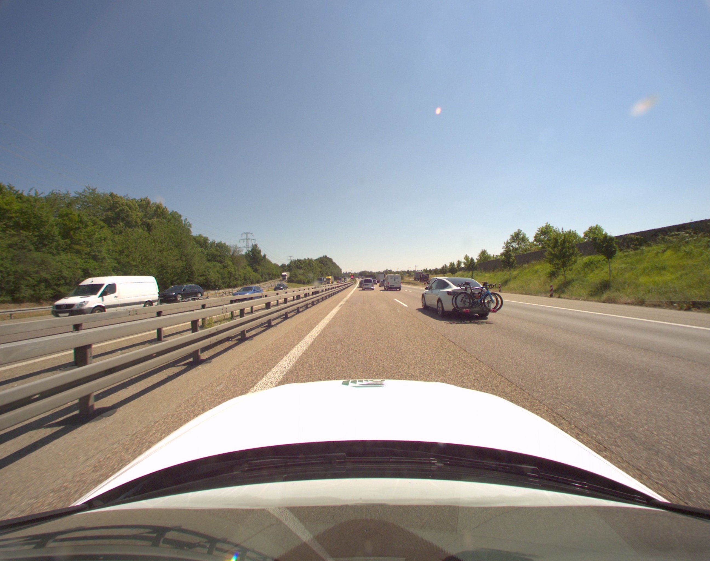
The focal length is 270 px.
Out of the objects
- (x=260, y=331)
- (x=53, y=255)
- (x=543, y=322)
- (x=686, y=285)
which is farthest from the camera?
(x=53, y=255)

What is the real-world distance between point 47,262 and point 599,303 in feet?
159

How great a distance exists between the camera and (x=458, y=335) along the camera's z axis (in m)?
7.10

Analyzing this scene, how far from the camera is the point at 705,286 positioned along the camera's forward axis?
14.7 metres

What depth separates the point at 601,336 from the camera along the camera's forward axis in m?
6.89

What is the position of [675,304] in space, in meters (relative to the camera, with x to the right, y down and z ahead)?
(15.60, 1.25, 13.15)

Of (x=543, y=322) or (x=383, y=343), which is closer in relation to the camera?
(x=383, y=343)

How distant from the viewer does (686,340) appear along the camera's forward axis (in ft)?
20.8

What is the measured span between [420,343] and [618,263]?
27328mm

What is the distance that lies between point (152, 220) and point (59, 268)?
84.4 ft

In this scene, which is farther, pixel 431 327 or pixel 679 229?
pixel 679 229

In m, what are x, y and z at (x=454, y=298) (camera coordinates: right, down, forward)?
(3.37, 0.68, 9.49)

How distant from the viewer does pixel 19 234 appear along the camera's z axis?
88.1 feet

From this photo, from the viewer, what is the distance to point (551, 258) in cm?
2732

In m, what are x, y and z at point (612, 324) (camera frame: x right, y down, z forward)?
(8.17, 1.46, 8.62)

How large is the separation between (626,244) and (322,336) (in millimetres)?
32783

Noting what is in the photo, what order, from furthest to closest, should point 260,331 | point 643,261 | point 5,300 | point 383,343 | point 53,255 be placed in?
point 53,255, point 5,300, point 643,261, point 260,331, point 383,343

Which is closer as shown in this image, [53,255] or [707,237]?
[707,237]

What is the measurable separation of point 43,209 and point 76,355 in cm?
4315

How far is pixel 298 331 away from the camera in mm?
8058

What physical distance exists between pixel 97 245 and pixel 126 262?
3711 millimetres

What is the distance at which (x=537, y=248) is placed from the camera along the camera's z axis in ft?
164

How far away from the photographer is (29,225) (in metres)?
28.3
